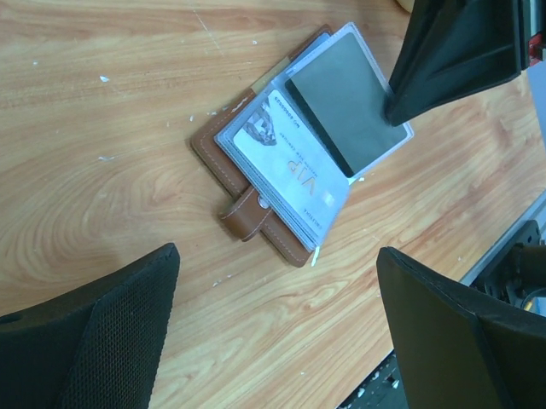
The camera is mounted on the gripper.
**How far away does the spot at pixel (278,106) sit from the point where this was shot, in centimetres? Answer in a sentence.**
The spot at pixel (278,106) has a depth from the camera of 23.2 centimetres.

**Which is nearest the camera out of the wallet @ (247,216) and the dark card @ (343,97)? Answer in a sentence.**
Of the wallet @ (247,216) and the dark card @ (343,97), the camera is closer to the wallet.

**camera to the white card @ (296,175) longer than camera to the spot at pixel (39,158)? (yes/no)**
yes

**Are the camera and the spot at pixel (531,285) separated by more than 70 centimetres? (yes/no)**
no

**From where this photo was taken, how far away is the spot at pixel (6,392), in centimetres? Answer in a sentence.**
The camera is separated from the spot at pixel (6,392) by 5.9 centimetres.

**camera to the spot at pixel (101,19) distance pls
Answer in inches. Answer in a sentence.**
The depth of the spot at pixel (101,19) is 7.3 inches.

